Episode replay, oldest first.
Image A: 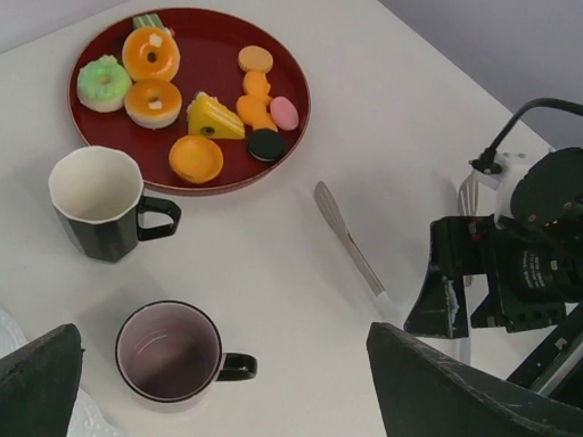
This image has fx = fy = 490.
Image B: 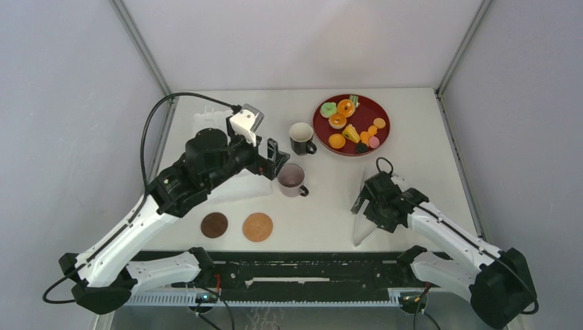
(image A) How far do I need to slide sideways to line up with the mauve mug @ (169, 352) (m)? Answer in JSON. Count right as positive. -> {"right_m": -0.058}
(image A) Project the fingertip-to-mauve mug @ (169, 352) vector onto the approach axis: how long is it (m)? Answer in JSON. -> {"result_m": 0.167}
